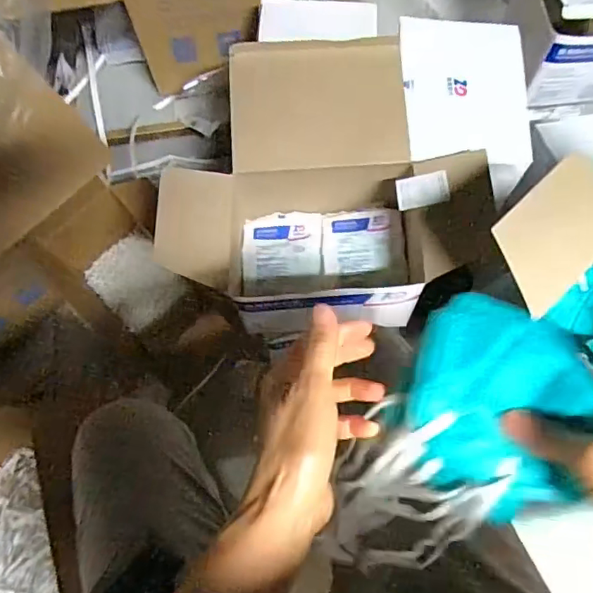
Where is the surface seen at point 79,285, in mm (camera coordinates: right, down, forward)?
(-404, -20, 976)

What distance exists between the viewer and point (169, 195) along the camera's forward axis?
0.693 metres

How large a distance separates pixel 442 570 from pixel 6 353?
72.7 centimetres

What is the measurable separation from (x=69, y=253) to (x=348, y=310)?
54.0 centimetres

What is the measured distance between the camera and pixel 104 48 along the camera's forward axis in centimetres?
104.3

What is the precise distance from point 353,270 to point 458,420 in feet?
1.616

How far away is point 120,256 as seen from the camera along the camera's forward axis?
1.025m

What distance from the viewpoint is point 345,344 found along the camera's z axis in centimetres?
38.7

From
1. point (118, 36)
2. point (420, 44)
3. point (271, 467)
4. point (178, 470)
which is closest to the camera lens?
point (271, 467)

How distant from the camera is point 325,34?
0.834m

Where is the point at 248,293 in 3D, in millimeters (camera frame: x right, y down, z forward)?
(-75, -5, 824)

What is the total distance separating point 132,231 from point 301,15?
1.659ft

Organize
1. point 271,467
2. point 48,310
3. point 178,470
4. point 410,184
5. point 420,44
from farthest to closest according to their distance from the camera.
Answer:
1. point 48,310
2. point 420,44
3. point 410,184
4. point 178,470
5. point 271,467

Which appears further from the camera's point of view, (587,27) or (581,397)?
(587,27)

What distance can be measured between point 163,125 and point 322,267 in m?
0.464

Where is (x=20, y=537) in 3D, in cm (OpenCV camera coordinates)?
(-37.4, 32.7, 71.1)

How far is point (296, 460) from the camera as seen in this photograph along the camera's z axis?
11.46 inches

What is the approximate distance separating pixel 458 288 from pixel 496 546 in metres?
0.320

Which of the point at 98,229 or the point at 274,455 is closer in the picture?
the point at 274,455

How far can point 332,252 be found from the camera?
0.819 metres

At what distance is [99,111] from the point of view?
1029mm

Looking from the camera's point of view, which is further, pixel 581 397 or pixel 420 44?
pixel 420 44

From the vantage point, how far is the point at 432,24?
0.821 metres
